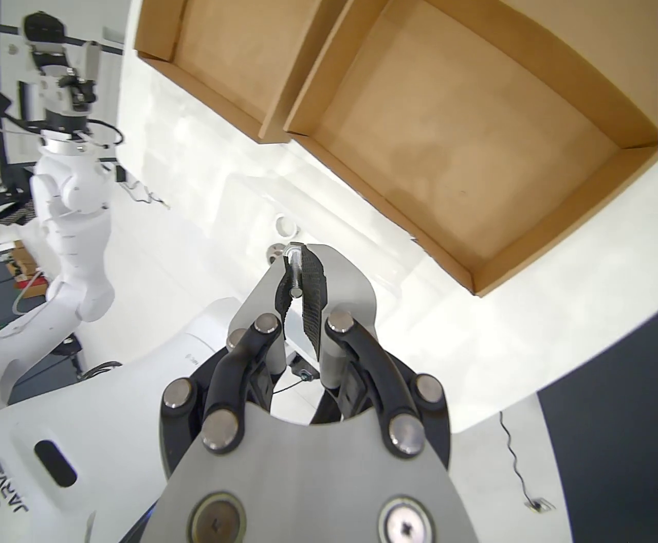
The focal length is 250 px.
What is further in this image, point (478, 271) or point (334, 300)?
point (478, 271)

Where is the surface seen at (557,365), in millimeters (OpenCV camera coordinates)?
(333, 140, 312)

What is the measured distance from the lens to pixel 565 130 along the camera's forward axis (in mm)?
234

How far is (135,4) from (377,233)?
2.090ft

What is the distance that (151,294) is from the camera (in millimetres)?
2371

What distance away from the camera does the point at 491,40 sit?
237 millimetres

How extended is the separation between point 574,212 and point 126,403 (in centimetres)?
61.8

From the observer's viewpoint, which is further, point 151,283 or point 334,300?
point 151,283

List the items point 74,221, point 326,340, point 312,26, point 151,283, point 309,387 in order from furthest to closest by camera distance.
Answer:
point 151,283
point 309,387
point 74,221
point 312,26
point 326,340

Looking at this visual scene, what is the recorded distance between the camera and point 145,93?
49.6cm

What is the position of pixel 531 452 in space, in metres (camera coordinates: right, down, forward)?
(1.090, 0.943, 1.119)

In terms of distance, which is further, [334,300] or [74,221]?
[74,221]

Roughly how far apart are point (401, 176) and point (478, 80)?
0.133 meters

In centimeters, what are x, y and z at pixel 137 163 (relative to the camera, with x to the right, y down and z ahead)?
(-43.4, -24.6, 58.7)

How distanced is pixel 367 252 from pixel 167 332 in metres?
2.594

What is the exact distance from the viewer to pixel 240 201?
426 mm

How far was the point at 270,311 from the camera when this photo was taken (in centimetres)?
9.5

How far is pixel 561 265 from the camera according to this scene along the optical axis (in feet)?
0.906

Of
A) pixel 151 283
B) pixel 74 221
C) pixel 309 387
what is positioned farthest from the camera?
pixel 151 283

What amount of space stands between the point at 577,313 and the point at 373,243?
27.8cm

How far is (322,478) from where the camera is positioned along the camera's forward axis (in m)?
0.050

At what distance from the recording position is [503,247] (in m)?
0.299

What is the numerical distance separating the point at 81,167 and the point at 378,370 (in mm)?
521
